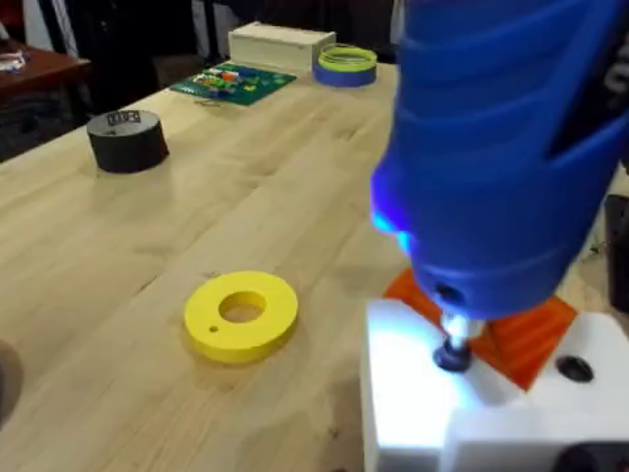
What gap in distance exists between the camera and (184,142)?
2.237 ft

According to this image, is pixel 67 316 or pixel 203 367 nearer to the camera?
pixel 203 367

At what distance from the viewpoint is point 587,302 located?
0.410 m

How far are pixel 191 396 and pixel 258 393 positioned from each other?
0.046 m

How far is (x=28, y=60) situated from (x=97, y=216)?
1.108 m

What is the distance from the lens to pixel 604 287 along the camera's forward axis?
1.382 feet

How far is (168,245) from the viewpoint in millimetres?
483

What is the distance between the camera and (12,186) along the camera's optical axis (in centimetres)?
58.1

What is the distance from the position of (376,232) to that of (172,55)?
1988mm

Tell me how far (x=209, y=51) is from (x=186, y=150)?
72.13 inches

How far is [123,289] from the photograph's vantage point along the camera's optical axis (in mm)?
433

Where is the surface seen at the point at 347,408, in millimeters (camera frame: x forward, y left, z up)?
(326, -23, -119)

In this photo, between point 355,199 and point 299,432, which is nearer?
point 299,432

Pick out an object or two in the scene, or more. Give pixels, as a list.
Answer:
- screw [454, 354]

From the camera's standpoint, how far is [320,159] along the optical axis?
63.7 centimetres

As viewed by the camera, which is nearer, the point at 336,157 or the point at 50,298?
the point at 50,298

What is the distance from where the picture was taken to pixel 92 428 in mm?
321

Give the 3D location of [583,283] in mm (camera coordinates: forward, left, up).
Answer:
(426, -249, -44)
